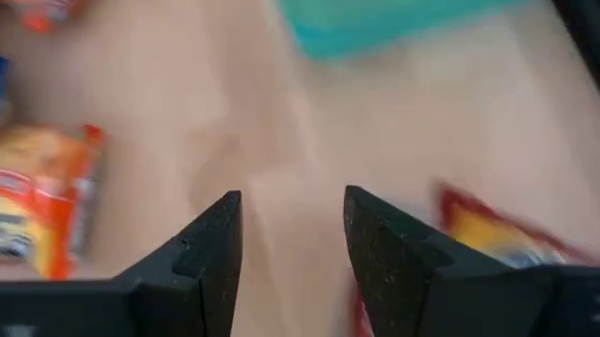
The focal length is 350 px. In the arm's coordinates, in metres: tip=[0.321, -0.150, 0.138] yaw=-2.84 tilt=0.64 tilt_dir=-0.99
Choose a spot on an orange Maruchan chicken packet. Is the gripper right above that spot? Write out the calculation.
Orange Maruchan chicken packet: at (15, 207)
Where the gripper would land: (314, 227)
Gap right in the picture ≈ -0.211 m
Gap up in the picture ≈ 0.012 m
Picture right, in the arm's axes = (cos(yaw), sin(yaw)) = (cos(-2.84), sin(-2.84)) = (-0.955, -0.297)
Picture up, in the arm's axes = (-sin(yaw), cos(yaw)) = (0.297, -0.955)
Move = gap right × picture right + gap up × picture up = -0.211 × (-0.955, -0.297) + 0.012 × (0.297, -0.955) = (0.205, 0.051) m
New position = tip + move = (0.321, -0.150) + (0.205, 0.051) = (0.526, -0.099) m
Distance to move = √(0.205² + 0.051²) = 0.211 m
Lined up (within 0.02 m)? 0.211 ≥ 0.02, so no
